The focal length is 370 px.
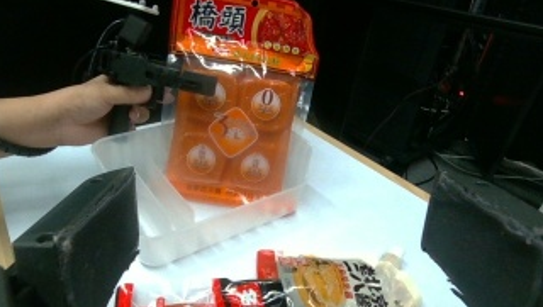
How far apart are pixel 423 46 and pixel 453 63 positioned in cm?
39.3

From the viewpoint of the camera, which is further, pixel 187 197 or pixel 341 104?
pixel 341 104

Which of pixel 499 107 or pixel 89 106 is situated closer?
pixel 89 106

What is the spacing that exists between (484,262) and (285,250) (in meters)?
0.348

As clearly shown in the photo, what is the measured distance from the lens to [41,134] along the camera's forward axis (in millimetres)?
389

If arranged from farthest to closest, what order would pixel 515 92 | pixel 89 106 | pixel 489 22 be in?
pixel 515 92 → pixel 489 22 → pixel 89 106

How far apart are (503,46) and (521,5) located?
0.750 ft

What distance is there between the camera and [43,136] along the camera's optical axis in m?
0.392

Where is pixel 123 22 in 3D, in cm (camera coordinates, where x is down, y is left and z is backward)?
(-14.5, 16.6, -40.5)

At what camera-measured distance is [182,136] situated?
0.455 meters

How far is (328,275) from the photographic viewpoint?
1.219 ft

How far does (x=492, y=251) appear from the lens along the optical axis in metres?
0.076

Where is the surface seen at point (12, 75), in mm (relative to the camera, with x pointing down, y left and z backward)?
(-189, 625, -849)

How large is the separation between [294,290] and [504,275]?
299 mm

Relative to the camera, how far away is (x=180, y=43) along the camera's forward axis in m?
0.446

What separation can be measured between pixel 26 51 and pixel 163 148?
63.4 cm

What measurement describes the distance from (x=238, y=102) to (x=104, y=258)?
0.390 meters

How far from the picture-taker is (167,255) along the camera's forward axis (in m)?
0.367

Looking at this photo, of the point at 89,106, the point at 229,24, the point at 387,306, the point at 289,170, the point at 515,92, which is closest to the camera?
the point at 387,306

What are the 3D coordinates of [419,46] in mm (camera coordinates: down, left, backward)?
(-420, -582, -1524)

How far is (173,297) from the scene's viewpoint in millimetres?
344

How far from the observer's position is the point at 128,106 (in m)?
0.418

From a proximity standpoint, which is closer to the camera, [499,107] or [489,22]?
[489,22]
